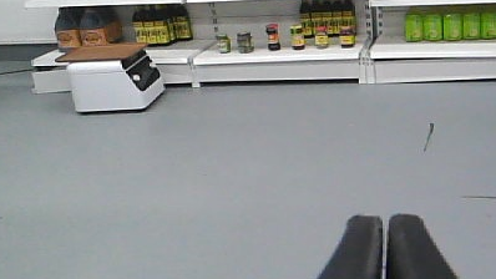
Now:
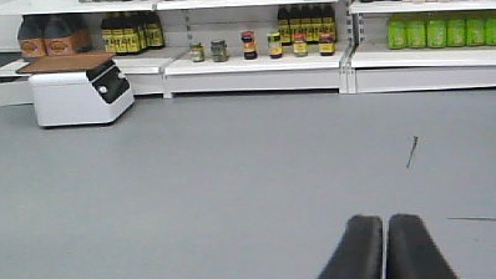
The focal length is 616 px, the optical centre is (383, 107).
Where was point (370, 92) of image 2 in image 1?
[388, 83]
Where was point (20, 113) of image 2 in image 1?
[58, 100]
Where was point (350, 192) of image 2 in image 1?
[370, 173]
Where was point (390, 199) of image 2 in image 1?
[406, 181]
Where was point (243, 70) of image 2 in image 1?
[267, 61]
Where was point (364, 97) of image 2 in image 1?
[382, 87]
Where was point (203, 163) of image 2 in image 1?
[232, 146]
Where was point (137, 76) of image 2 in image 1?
[167, 66]
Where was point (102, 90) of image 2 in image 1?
[136, 78]
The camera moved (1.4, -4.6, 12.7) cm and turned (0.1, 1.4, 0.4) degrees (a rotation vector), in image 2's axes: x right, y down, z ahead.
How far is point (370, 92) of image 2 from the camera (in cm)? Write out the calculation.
In image 1: (388, 83)
Lens distortion: small
Corrected for the turn = (388, 83) rotated by (-0.1, -1.4, -0.4) degrees = (373, 84)
Disparity in y = 84 - 92 = -8 px, too small to triangulate
Estimated depth ≈ 302.0 cm
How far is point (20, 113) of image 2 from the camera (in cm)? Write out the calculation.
In image 1: (58, 100)
Lens distortion: too large to triangulate
Estimated depth ≈ 303.3 cm
